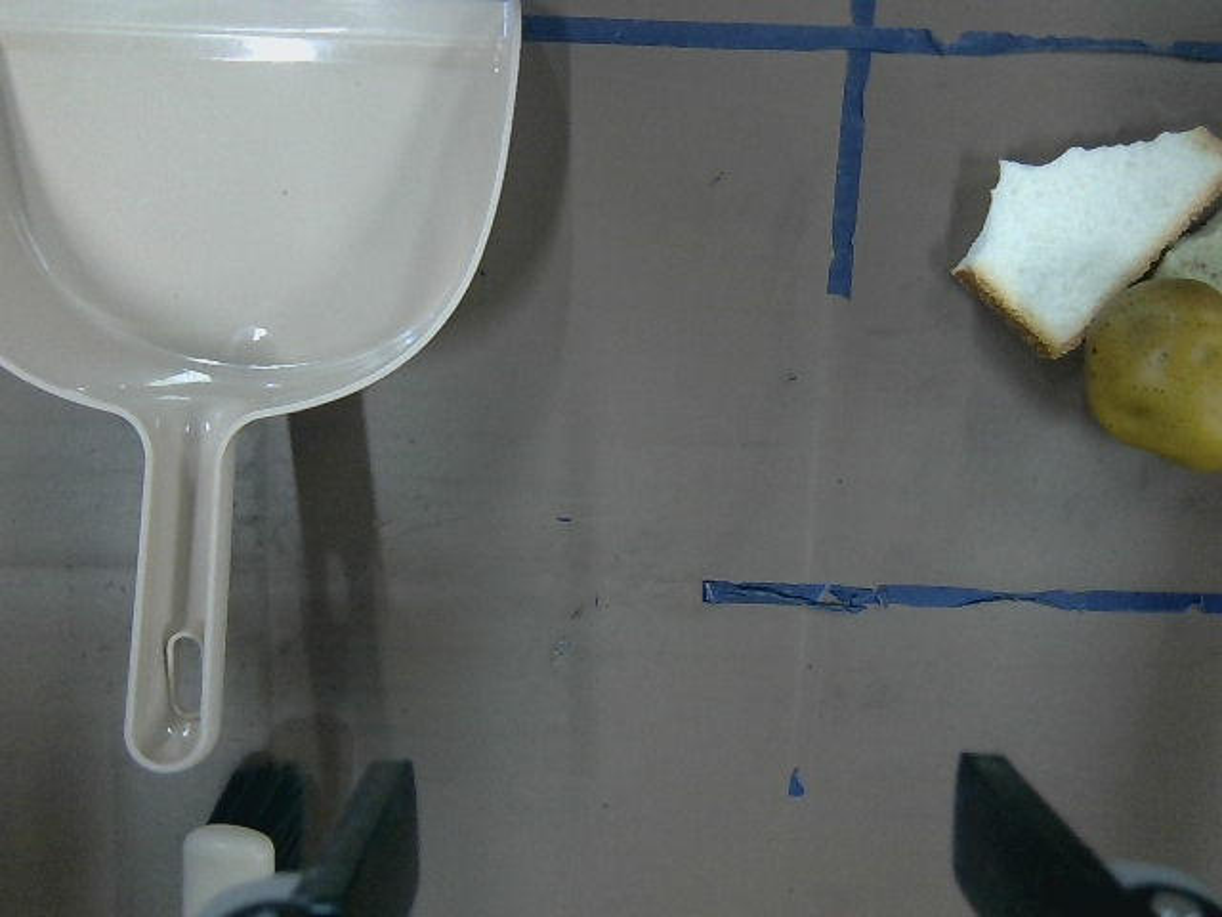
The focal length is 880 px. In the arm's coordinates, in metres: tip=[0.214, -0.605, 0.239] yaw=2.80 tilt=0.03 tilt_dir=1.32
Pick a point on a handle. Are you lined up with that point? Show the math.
Handle: pixel (176, 673)
Where the gripper would land: (641, 522)
Offset right in the image: about -0.173 m
Offset up in the image: about -0.038 m
Image right, in the arm's axes = (cos(yaw), sin(yaw)) = (cos(2.80), sin(2.80)) = (-0.942, 0.335)
Image up, in the arm's axes = (-sin(yaw), cos(yaw)) = (-0.335, -0.942)
Move = offset right * image right + offset up * image up = -0.173 * (-0.942, 0.335) + (-0.038) * (-0.335, -0.942) = (0.176, -0.022) m
Goal = tip + move = (0.214, -0.605) + (0.176, -0.022) = (0.390, -0.627) m
Distance to move = sqrt(0.176^2 + (-0.022)^2) = 0.177 m
Lined up (within 0.02 m)? 0.177 >= 0.02, so no
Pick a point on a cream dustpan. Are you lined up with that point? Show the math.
Cream dustpan: pixel (249, 191)
Where the gripper would land: (641, 522)
Offset right in the image: about -0.164 m
Offset up in the image: about 0.145 m
Image right, in the arm's axes = (cos(yaw), sin(yaw)) = (cos(2.80), sin(2.80)) = (-0.942, 0.335)
Image up, in the arm's axes = (-sin(yaw), cos(yaw)) = (-0.335, -0.942)
Move = offset right * image right + offset up * image up = -0.164 * (-0.942, 0.335) + 0.145 * (-0.335, -0.942) = (0.106, -0.192) m
Goal = tip + move = (0.214, -0.605) + (0.106, -0.192) = (0.320, -0.797) m
Distance to move = sqrt(0.106^2 + (-0.192)^2) = 0.219 m
Lined up (within 0.02 m)? 0.219 >= 0.02, so no
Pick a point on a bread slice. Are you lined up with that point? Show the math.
Bread slice: pixel (1079, 224)
Where the gripper would land: (641, 522)
Offset right in the image: about 0.183 m
Offset up in the image: about 0.128 m
Image right, in the arm's axes = (cos(yaw), sin(yaw)) = (cos(2.80), sin(2.80)) = (-0.942, 0.335)
Image up, in the arm's axes = (-sin(yaw), cos(yaw)) = (-0.335, -0.942)
Move = offset right * image right + offset up * image up = 0.183 * (-0.942, 0.335) + 0.128 * (-0.335, -0.942) = (-0.215, -0.059) m
Goal = tip + move = (0.214, -0.605) + (-0.215, -0.059) = (-0.001, -0.664) m
Distance to move = sqrt((-0.215)^2 + (-0.059)^2) = 0.223 m
Lined up (within 0.02 m)? 0.223 >= 0.02, so no
